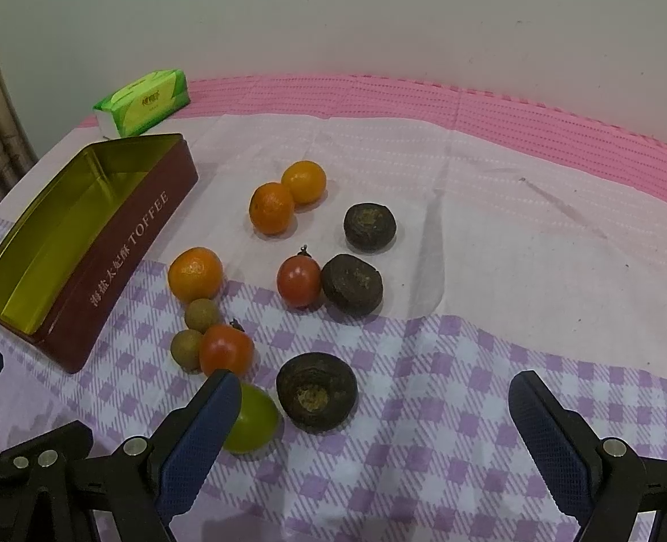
What depth does the camera see the spot at pixel column 209, row 402 at (inches)?
Close to 3.6 in.
From the viewpoint of this shot, is the spot at pixel column 415, row 69 under 10 in away? (yes/no)
No.
Need depth of the spot at pixel column 557, row 130 from the camera. (in inches)
About 14.0 in.
